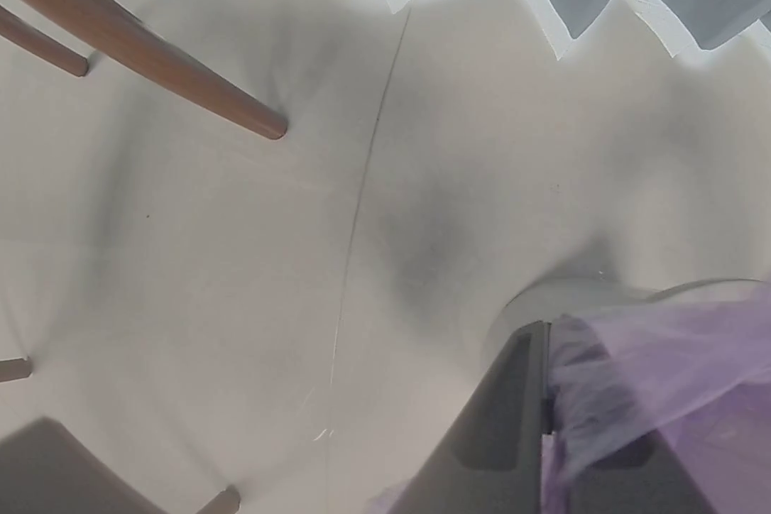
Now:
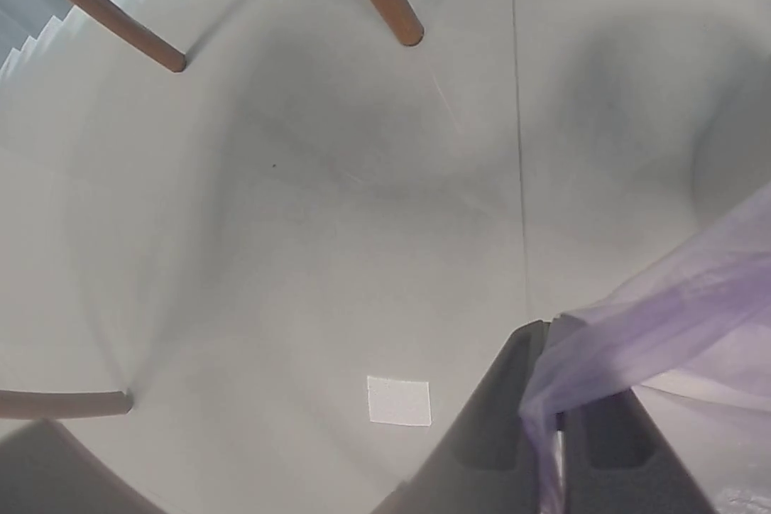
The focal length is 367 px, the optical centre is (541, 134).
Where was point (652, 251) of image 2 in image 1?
[436, 380]
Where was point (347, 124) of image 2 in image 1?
[210, 200]
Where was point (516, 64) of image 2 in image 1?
[362, 186]
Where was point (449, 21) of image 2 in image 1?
[315, 119]
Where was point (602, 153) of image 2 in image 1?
[415, 291]
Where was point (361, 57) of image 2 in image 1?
[231, 133]
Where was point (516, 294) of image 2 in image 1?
[322, 384]
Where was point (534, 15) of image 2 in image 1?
[395, 134]
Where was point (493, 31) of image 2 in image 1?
[351, 143]
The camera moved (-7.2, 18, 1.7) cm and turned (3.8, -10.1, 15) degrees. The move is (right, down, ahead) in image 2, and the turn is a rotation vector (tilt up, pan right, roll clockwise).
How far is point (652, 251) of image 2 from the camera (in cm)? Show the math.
In image 1: (436, 380)
Lens distortion: too large to triangulate
Depth by eye ≈ 28.8 cm
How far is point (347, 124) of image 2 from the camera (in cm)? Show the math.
In image 1: (210, 200)
Lens distortion: too large to triangulate
Depth by eye ≈ 32.6 cm
